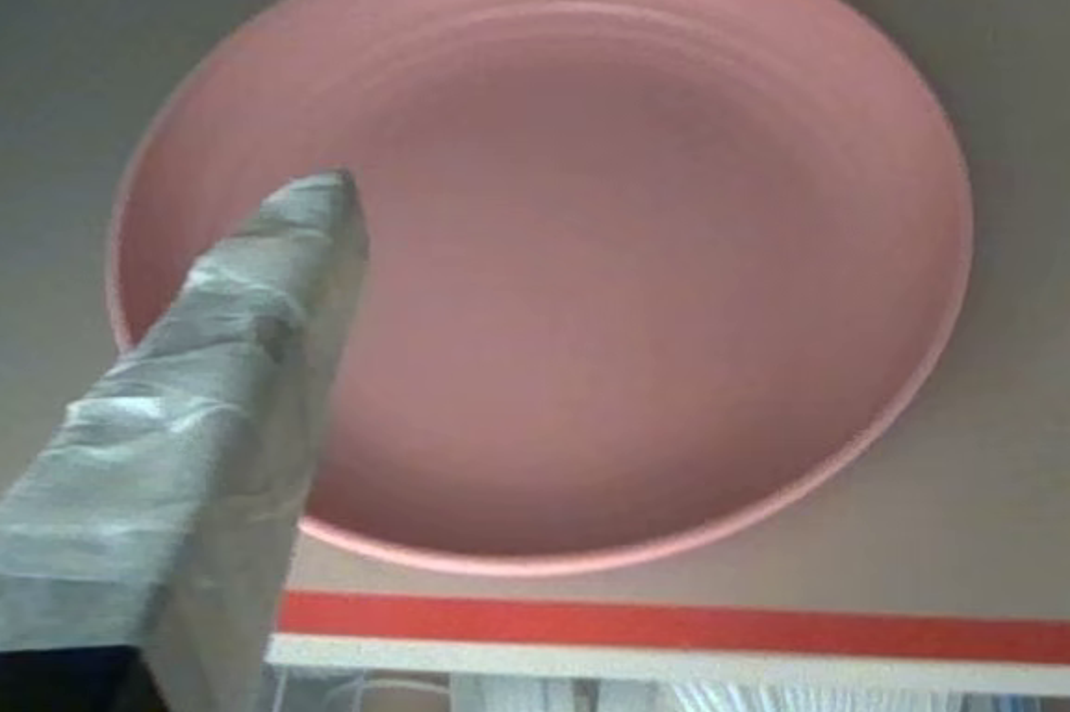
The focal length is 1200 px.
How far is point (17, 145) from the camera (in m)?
0.345
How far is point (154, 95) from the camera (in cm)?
35.5
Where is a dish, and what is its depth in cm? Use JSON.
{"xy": [551, 225], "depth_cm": 31.7}
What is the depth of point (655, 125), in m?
0.336
